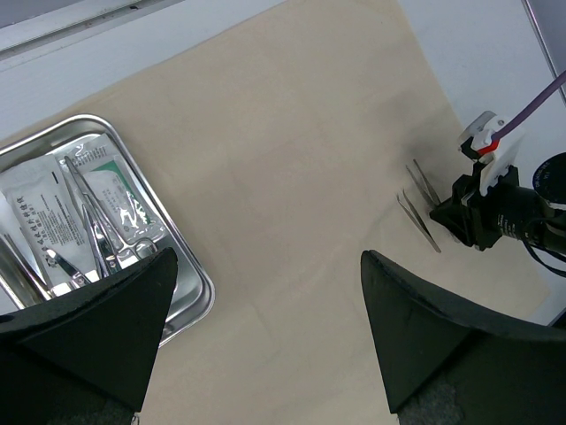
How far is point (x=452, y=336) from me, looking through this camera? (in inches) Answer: Estimated at 2.8 in.
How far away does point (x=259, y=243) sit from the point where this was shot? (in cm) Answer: It's about 42.9 cm away.
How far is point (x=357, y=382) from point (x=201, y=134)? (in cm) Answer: About 38.2 cm.
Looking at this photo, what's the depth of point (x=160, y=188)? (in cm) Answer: Maybe 39.4 cm.
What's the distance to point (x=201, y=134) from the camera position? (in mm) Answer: The depth is 410 mm.
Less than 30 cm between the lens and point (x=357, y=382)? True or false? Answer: False.
